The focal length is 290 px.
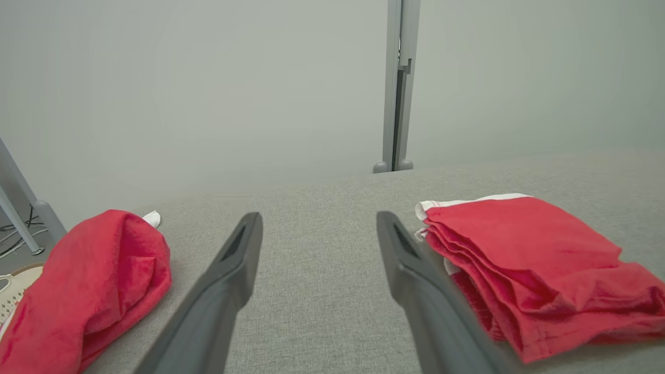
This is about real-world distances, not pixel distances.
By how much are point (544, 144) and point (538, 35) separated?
315 mm

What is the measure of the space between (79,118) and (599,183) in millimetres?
1039

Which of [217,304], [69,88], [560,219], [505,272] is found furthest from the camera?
[69,88]

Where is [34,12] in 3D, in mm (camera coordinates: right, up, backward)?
(-616, 364, -555)

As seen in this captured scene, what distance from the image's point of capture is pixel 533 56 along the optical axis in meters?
0.729

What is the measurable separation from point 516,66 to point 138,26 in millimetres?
891

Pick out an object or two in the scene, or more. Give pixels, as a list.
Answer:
- folded garment (537,269)

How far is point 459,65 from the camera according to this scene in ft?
2.368

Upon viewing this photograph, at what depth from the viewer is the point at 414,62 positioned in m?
0.709

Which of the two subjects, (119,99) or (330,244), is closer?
(330,244)

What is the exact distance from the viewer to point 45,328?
0.607 ft

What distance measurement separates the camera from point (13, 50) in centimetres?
57.9

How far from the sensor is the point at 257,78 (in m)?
0.682

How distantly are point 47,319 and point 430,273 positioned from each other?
0.271 meters

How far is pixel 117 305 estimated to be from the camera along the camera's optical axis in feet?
0.709

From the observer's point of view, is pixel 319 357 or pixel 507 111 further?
pixel 507 111

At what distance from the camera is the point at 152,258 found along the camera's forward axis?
251mm

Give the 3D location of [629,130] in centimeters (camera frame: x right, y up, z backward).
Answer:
(90.1, 17.5, -85.5)
